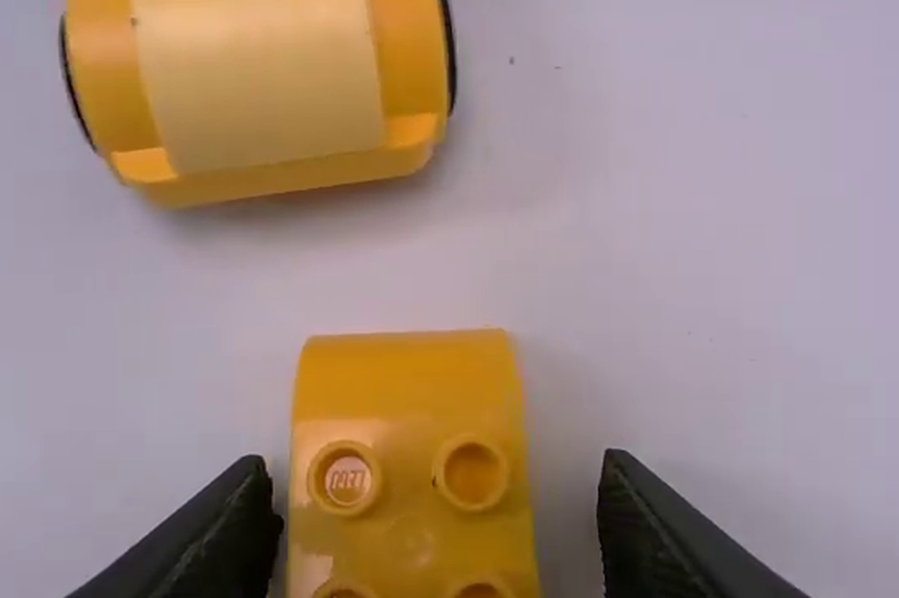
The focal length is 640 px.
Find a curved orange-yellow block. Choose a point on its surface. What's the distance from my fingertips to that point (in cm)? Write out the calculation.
Where the fingertips would meet: at (437, 489), depth ~ 9.5 cm
Curved orange-yellow block: at (412, 511), depth ~ 7.9 cm
Forward = object depth - fingertip depth = 7.9 - 9.5 = -1.6 cm
Right of the fingertips ~ -0.3 cm
Down from the fingertips ~ -0.3 cm
Distance = sqrt(forward**2 + right**2 + down**2) = sqrt((-1.6)**2 + (-0.3)**2 + (-0.3)**2) = 1.7 cm
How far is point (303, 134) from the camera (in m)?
0.094
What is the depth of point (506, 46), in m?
0.132
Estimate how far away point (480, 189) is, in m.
0.120
